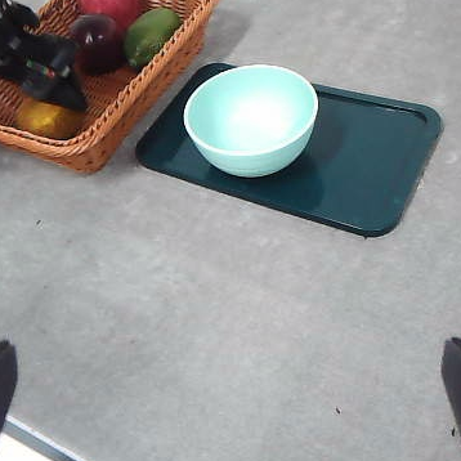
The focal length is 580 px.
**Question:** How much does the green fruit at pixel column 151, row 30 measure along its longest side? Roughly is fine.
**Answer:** 0.07 m

